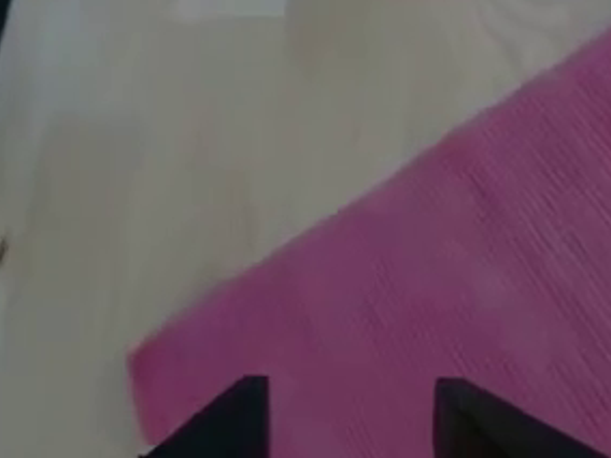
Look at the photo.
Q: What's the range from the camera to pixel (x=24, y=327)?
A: 22.4 cm.
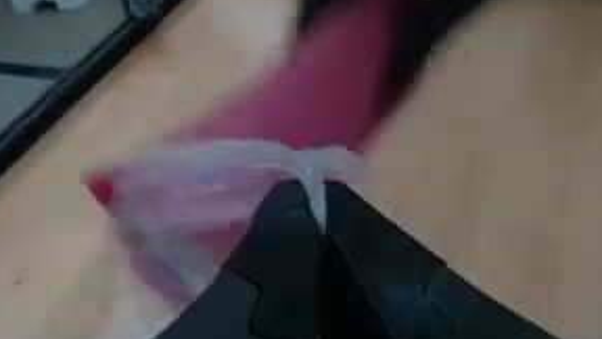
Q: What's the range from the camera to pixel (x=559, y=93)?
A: 47.9 cm.
